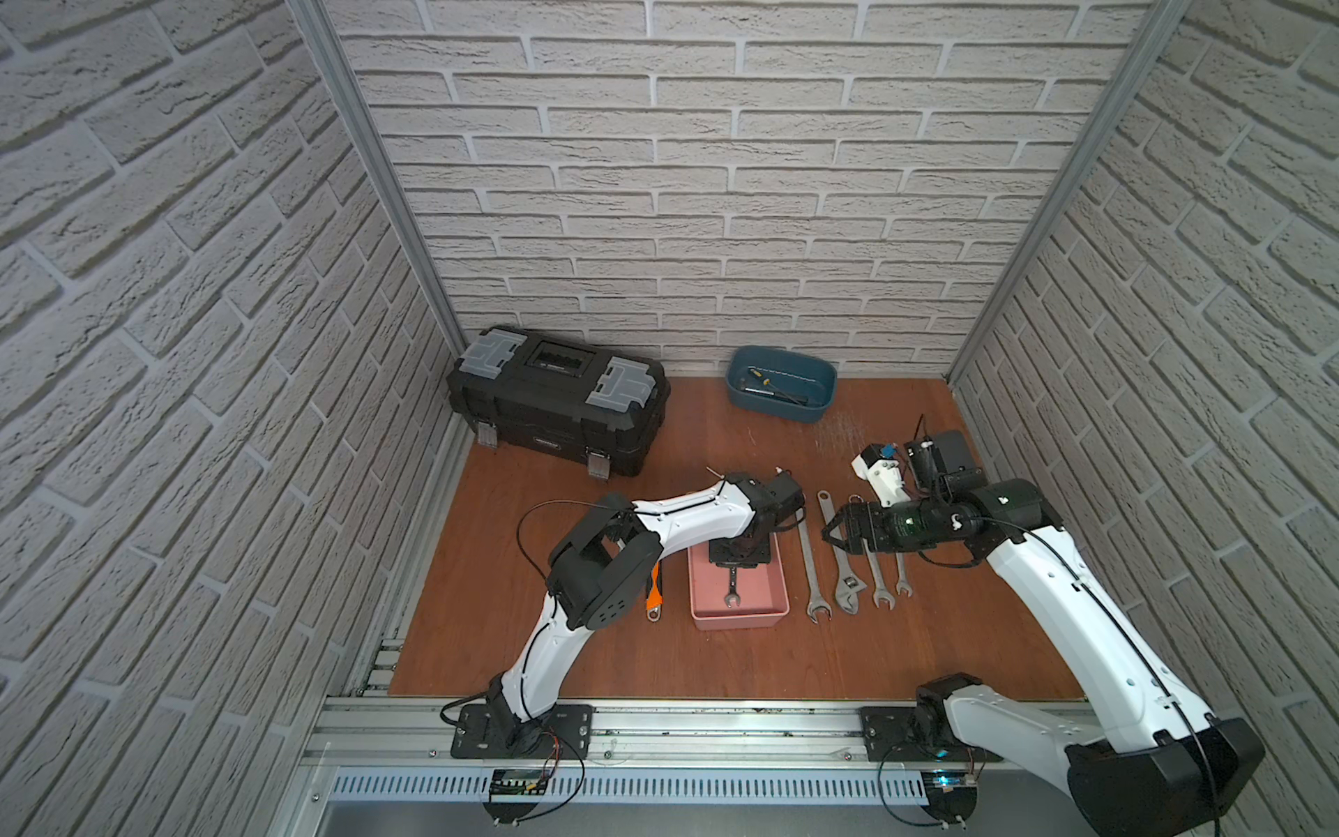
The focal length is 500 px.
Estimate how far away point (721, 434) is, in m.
1.118
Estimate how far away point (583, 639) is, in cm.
59.3
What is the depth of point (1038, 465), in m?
0.971
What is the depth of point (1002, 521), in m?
0.494
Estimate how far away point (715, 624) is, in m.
0.845
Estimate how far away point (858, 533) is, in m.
0.659
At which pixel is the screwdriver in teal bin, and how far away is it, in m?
(768, 381), 1.203 m
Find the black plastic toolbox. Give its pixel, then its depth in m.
(625, 400), 0.938 m
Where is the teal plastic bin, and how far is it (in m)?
(789, 383), 1.214 m
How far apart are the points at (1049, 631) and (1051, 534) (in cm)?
8.9
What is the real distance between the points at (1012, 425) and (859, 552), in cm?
62.9
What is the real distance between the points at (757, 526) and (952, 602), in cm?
45.0
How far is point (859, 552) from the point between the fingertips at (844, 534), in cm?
9.3
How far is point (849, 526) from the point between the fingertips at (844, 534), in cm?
9.7
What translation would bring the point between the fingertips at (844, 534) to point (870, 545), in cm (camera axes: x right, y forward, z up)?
0.1, -10.8, 1.0
